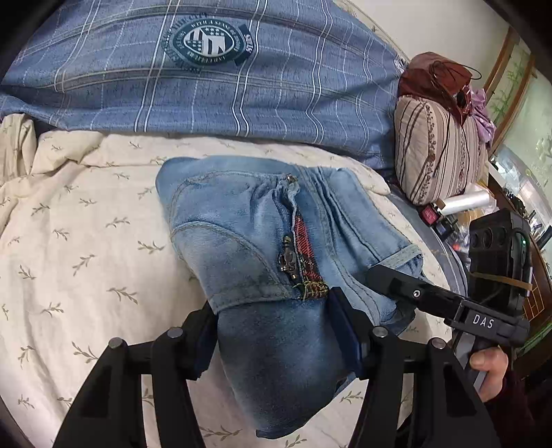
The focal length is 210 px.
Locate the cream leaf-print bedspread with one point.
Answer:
(79, 248)

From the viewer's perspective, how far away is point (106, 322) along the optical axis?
0.105m

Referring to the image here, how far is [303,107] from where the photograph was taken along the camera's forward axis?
37.2 cm

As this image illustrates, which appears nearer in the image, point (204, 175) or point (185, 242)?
point (185, 242)

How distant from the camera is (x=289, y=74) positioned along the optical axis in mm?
329

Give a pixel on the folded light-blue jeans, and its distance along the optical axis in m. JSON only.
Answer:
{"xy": [262, 241], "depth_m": 0.119}

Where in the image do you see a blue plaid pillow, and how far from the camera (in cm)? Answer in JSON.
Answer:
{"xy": [214, 69], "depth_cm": 25.6}

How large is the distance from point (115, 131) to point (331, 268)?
1.057 ft

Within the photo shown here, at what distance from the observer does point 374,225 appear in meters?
0.162

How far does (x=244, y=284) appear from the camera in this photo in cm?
10.4

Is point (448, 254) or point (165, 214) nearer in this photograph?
point (165, 214)

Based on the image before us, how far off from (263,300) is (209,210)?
0.211 ft

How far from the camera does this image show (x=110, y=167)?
0.654 feet

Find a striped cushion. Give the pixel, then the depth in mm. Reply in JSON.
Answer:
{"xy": [435, 148], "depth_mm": 392}

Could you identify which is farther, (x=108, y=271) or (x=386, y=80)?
(x=386, y=80)

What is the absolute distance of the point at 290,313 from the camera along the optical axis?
0.333ft

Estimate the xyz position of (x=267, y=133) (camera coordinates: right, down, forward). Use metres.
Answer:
(-0.012, -0.172, 0.322)

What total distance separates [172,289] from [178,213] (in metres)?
0.059

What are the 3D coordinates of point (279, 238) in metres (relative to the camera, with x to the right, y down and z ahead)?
(0.003, 0.001, 0.123)

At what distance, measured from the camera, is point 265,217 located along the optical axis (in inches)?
5.06

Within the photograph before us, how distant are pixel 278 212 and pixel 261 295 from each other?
56 millimetres
